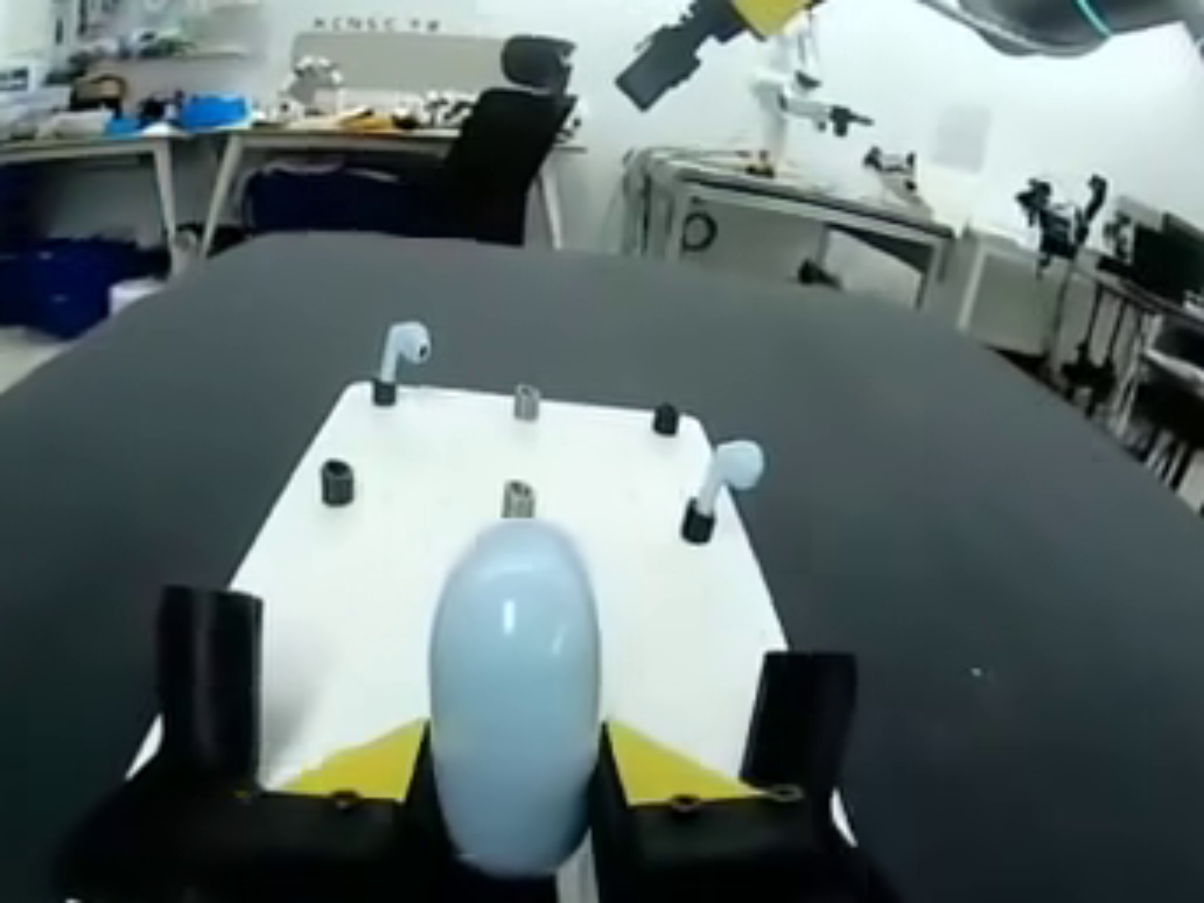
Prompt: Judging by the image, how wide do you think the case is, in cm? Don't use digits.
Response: Two centimetres

